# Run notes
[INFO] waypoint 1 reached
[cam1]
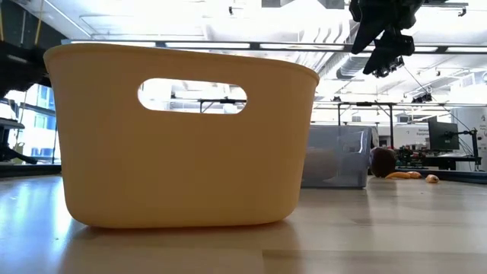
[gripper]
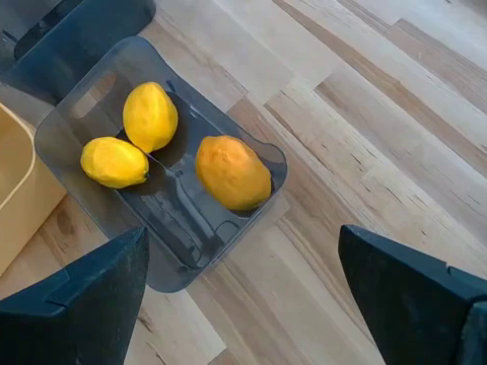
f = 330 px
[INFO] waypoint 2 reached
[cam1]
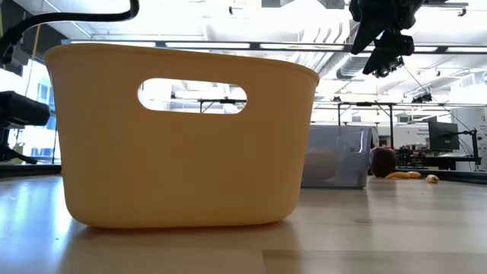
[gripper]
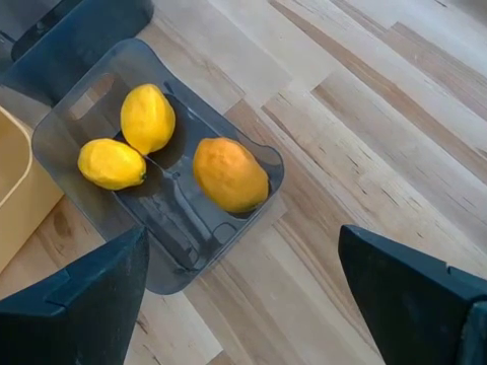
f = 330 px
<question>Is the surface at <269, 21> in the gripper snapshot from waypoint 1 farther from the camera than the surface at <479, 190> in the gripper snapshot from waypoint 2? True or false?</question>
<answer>true</answer>
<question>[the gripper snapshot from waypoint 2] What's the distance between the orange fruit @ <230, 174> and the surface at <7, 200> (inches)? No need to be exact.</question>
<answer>8 inches</answer>
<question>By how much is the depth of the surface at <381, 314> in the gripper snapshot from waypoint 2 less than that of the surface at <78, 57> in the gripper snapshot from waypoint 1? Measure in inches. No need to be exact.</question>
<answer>10 inches</answer>
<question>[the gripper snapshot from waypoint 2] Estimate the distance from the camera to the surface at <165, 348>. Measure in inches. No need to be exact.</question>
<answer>12 inches</answer>
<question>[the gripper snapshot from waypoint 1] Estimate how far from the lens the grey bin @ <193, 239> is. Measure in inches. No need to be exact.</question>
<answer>13 inches</answer>
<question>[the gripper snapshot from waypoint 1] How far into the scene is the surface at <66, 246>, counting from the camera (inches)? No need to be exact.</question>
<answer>13 inches</answer>
